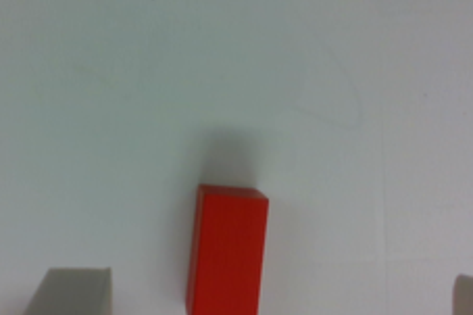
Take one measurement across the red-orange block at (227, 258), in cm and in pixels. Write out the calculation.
Physical size ≈ 2.9 cm
Opposite edges: (193, 255), (261, 262)
Size in the image = √((261 - 193)² + (262 - 255)²) = 68 px
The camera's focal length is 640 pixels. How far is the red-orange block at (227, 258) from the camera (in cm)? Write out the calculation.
Depth = focal length × physical size / size in the image = 640 × 2.9 / 68 = 27.3 cm
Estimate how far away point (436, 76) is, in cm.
29.9
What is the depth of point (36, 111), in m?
0.301
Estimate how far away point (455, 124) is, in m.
0.300
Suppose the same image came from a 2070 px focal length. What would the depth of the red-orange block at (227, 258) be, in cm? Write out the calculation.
Depth = focal length × physical size / size in the image = 2070 × 2.9 / 68 = 88.3 cm
